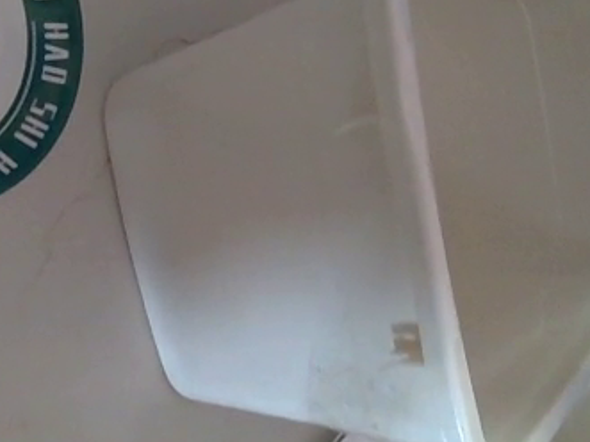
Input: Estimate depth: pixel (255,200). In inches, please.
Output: The camera is 12.1 in from pixel (255,200).
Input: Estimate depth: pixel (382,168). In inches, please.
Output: The camera is 10.4 in from pixel (382,168).
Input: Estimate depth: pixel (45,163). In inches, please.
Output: The camera is 12.8 in from pixel (45,163).
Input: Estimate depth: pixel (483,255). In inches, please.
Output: The camera is 20.9 in from pixel (483,255).
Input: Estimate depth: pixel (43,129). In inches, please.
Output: The camera is 12.2 in from pixel (43,129).
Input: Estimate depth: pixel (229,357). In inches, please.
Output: The camera is 12.7 in from pixel (229,357).
